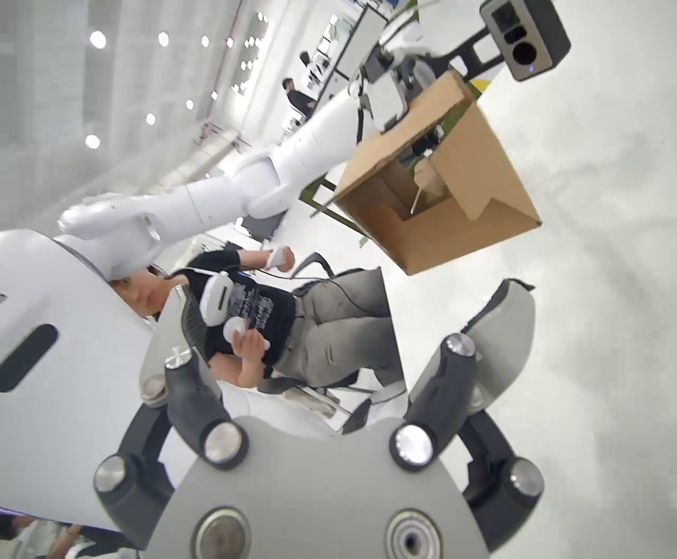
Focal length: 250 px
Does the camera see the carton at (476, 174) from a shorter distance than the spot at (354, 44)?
Yes.
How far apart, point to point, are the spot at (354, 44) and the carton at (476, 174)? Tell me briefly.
Around 148.8 centimetres, point to point.
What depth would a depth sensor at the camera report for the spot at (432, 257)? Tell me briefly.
About 16.2 centimetres from the camera.
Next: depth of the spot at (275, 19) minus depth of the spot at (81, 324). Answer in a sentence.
I'd say 412.3 centimetres.
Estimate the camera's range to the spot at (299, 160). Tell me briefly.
Roughly 39.4 centimetres from the viewpoint.
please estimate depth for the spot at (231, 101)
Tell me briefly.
About 524.5 centimetres from the camera.
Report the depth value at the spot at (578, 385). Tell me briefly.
About 19.8 centimetres.
